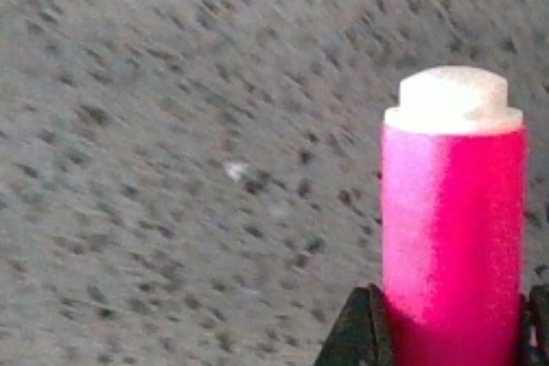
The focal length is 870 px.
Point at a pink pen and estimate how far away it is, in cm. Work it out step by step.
Pixel: (451, 143)
Edges: (395, 351), (513, 356)
Size in the image = sqrt((513 - 395)**2 + (356 - 351)**2) = 118 px
True size ~ 1.2 cm
Depth = focal length * true size / size in the image = 870 * 1.2 / 118 = 8.8 cm
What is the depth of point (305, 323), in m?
0.131
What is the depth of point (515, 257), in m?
0.089
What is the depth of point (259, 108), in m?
0.132
